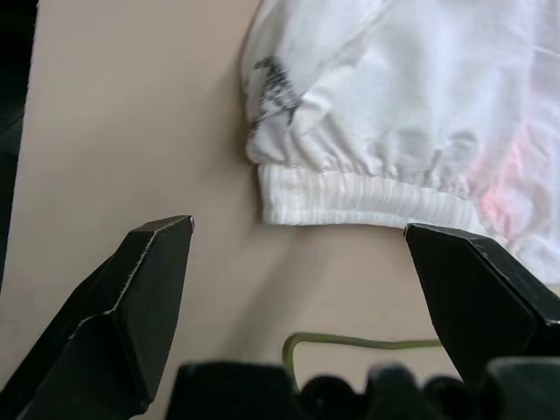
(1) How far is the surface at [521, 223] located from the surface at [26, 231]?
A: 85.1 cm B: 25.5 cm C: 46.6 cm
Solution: B
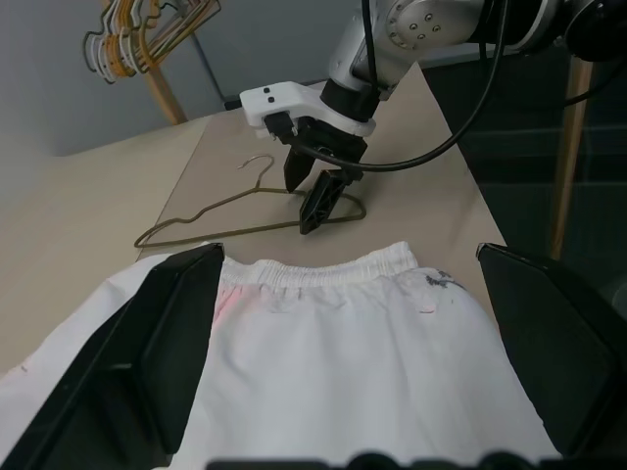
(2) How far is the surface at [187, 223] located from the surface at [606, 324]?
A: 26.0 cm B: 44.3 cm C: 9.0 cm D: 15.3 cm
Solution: B
